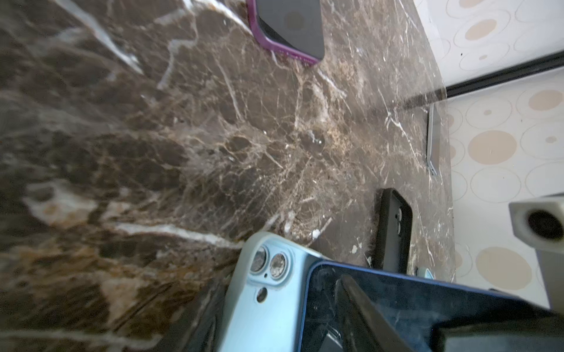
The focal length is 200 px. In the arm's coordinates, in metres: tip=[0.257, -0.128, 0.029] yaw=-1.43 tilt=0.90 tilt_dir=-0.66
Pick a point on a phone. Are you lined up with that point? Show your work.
Phone: at (286, 27)
Where the gripper would land if it went straight down: (252, 277)
Offset right in the image ≈ 0.022 m
Offset up in the image ≈ 0.151 m
Image right, in the arm's axes = (cos(yaw), sin(yaw)) = (cos(-1.43), sin(-1.43)) = (0.140, -0.990)
Image up, in the arm's axes = (-sin(yaw), cos(yaw)) = (0.990, 0.140)
Move = offset right * image right + offset up * image up = 0.022 * (0.140, -0.990) + 0.151 * (0.990, 0.140) = (0.153, -0.001) m
Target = tip + move = (0.257, -0.128) + (0.153, -0.001) = (0.410, -0.129) m
Length of the move = sqrt(0.153^2 + (-0.001)^2) = 0.153 m
Lined up (within 0.02 m)? 0.153 >= 0.02, so no
